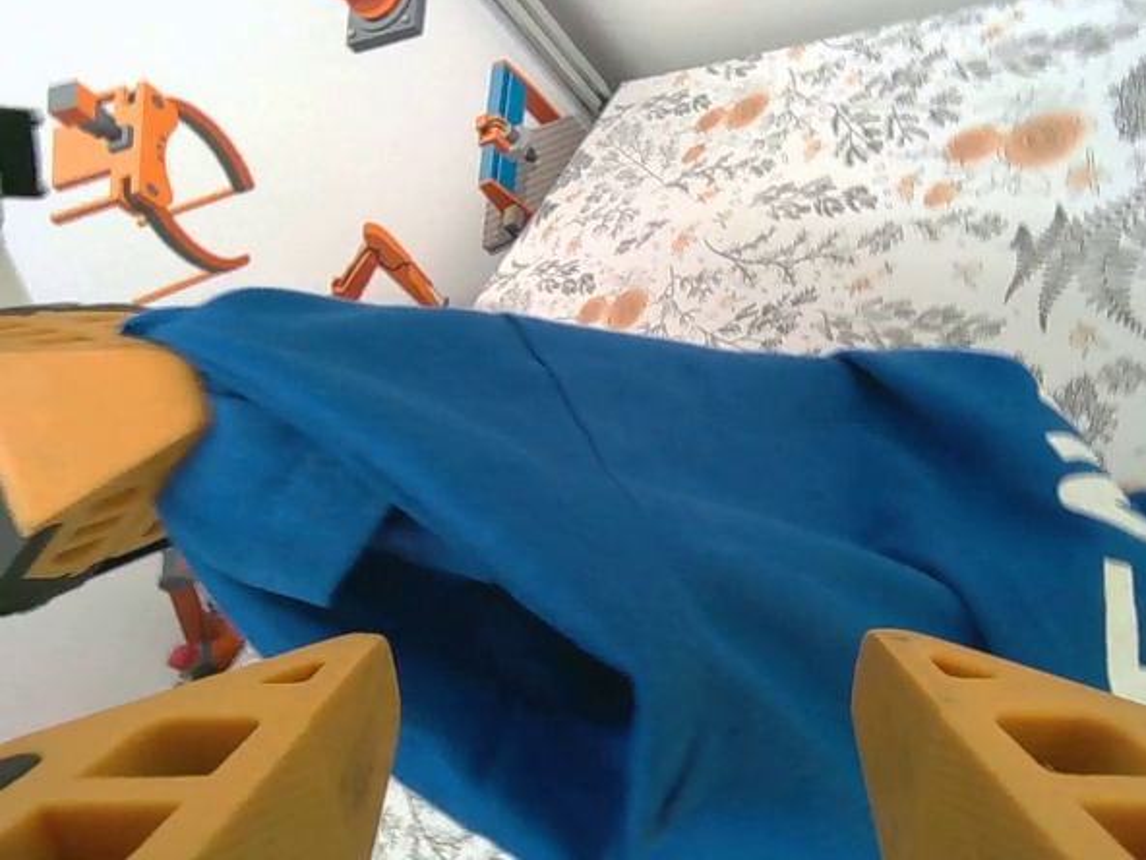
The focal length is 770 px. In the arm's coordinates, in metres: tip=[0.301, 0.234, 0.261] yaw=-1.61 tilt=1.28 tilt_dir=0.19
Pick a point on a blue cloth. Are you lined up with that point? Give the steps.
Blue cloth: at (626, 551)
Spot straight below the gripper: below the image
Error right in the image ≈ -0.018 m
Error up in the image ≈ 0.035 m
Image right, in the arm's axes = (cos(yaw), sin(yaw)) = (cos(-1.61), sin(-1.61)) = (-0.039, -0.999)
Image up, in the arm's axes = (-sin(yaw), cos(yaw)) = (0.999, -0.039)
Move = error right × image right + error up × image up = -0.018 × (-0.039, -0.999) + 0.035 × (0.999, -0.039) = (0.036, 0.017) m
New position = tip + move = (0.301, 0.234) + (0.036, 0.017) = (0.337, 0.251) m
Length of the move = √(0.036² + 0.017²) = 0.040 m
Lined up (within 0.02 m)? 0.040 ≥ 0.02, so no
